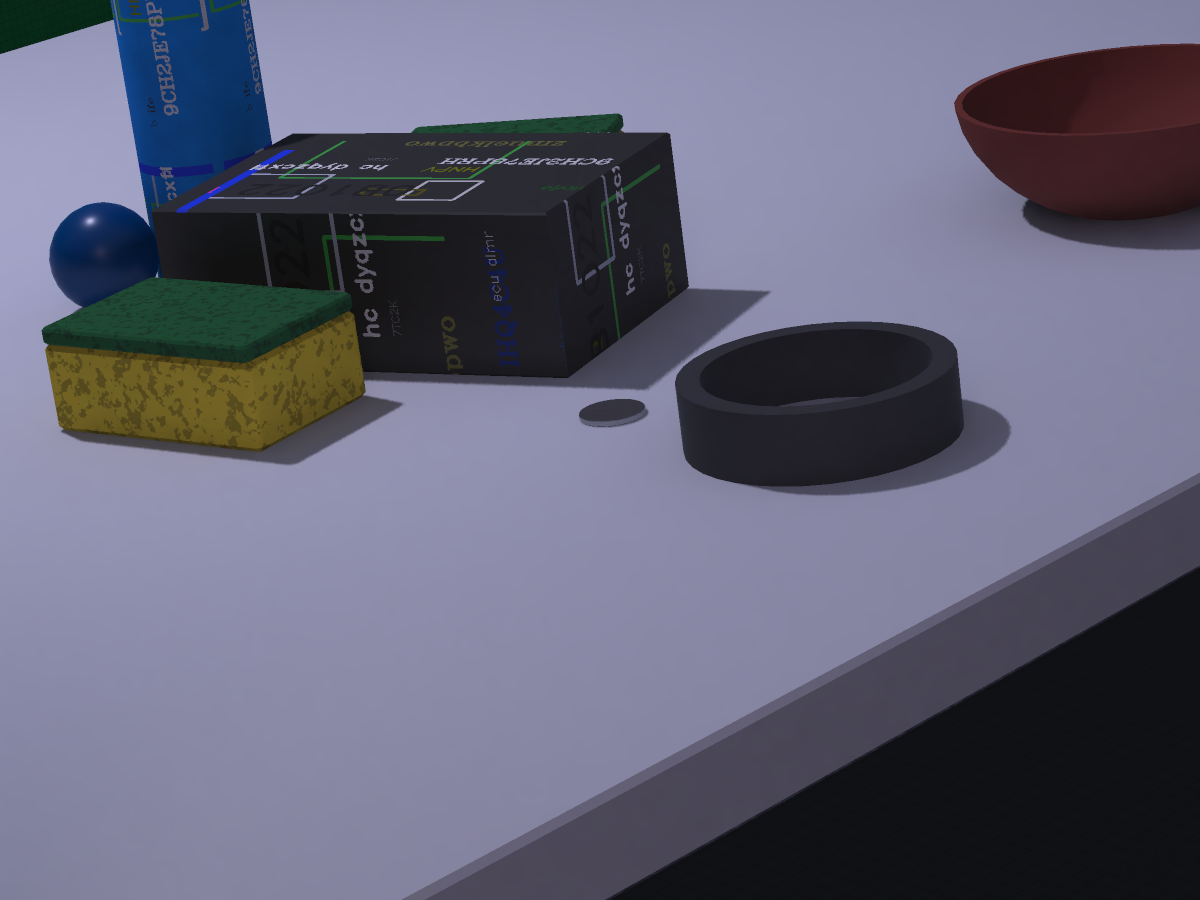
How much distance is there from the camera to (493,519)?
1.14m

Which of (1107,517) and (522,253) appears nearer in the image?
(1107,517)

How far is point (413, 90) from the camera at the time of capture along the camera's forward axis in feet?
5.63

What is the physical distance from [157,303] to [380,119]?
1.317 feet

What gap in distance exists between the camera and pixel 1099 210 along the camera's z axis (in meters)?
1.35

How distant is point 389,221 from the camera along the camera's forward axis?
1.28 meters

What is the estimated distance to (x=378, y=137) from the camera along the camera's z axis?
138.3cm

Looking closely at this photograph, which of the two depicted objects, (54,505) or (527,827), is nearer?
(527,827)

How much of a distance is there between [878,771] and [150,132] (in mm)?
1289

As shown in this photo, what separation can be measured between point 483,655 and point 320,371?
0.797 ft

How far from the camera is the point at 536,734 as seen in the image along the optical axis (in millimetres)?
980

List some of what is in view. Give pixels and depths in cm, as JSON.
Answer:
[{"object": "coin", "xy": [612, 412], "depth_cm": 122.2}, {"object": "sponge", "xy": [205, 362], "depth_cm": 123.5}]

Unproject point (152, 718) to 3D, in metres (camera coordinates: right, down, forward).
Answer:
(-0.127, 0.076, 1.025)

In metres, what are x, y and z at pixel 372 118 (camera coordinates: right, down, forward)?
(-0.105, -0.153, 1.674)

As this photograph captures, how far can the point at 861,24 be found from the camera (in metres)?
1.73

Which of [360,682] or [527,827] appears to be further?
[360,682]

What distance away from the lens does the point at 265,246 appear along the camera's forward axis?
51.42 inches

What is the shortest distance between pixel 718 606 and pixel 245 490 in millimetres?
216
